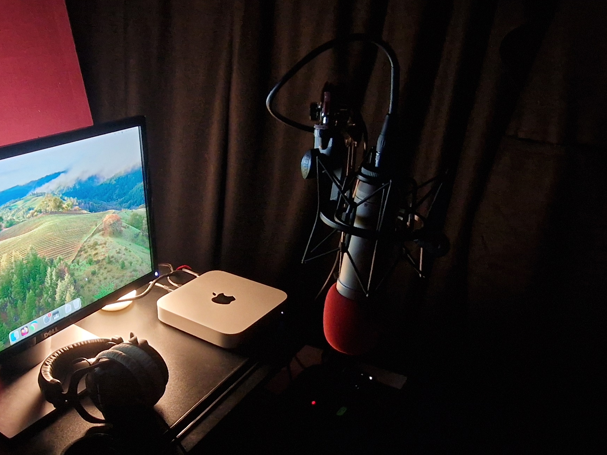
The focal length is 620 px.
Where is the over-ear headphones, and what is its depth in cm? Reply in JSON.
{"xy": [105, 376], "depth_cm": 88.7}
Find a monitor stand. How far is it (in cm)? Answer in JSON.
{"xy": [15, 386], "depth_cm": 103.7}
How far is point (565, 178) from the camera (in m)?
1.130
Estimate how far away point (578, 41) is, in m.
1.057
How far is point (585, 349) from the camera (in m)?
1.206
